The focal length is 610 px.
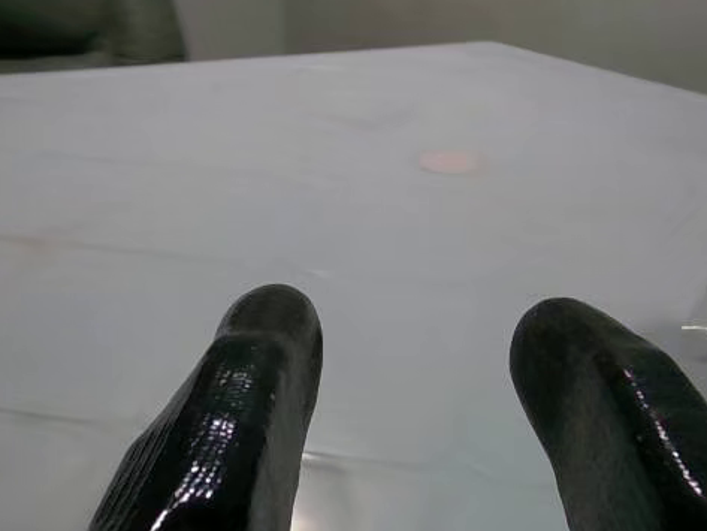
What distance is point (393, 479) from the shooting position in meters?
0.190

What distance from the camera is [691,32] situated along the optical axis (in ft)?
2.729

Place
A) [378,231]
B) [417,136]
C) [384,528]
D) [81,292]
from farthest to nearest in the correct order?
[417,136]
[378,231]
[81,292]
[384,528]

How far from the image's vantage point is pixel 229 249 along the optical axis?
1.045 ft

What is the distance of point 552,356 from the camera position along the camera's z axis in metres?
0.088

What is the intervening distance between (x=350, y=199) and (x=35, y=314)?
0.608 ft

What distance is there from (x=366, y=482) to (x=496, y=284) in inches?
5.32

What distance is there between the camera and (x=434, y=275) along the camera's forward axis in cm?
29.8

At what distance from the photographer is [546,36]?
3.110 feet

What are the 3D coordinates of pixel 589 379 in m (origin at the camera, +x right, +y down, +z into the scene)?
(0.031, 0.015, 0.076)

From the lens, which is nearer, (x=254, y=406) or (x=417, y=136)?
(x=254, y=406)

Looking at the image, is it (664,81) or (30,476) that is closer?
(30,476)

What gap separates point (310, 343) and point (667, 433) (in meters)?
0.051

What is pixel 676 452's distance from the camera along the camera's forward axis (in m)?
0.061

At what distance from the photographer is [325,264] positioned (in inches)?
12.05

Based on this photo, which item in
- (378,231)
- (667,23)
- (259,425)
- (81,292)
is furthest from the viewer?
(667,23)

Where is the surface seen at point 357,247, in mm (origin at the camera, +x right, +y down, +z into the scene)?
(3, -10, 323)

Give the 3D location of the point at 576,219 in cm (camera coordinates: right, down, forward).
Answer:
(13.5, -2.8, 35.8)

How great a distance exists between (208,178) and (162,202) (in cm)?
4.3

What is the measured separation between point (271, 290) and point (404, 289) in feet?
0.635

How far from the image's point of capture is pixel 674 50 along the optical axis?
840mm

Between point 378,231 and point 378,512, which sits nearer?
point 378,512

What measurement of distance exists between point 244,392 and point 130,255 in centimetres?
26.5
